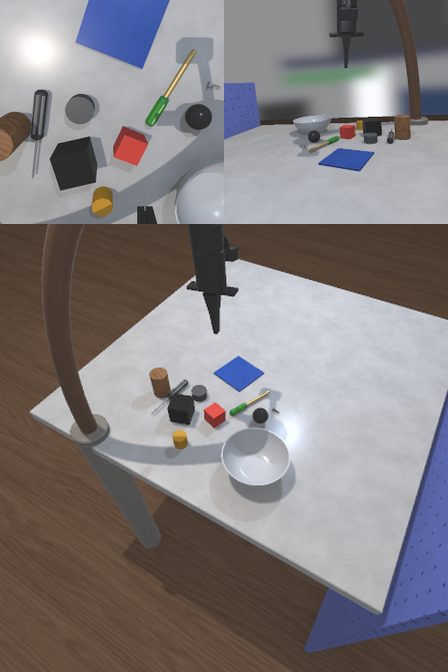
Please give distance of the cube seen at 74,163 from the block seen at 129,145. Reply in plain English.
They're about 8.0 cm apart.
Estimate, in the real 3D scene, the distance from the tile seen at 122,22 to the cylinder seen at 79,109. Reply in plain English.
About 13.5 cm apart.
Distance between point 180,22 and the ball seen at 198,116 please
Reply in plain English.
Estimated: 13.7 cm.
In this picture, how far from the camera is the cylinder seen at 79,109? Reply in plain English.
The cylinder seen at 79,109 sits about 31.0 cm away.
Could you check if the cube seen at 74,163 is closer to the camera than 10 cm? (yes/no)
No
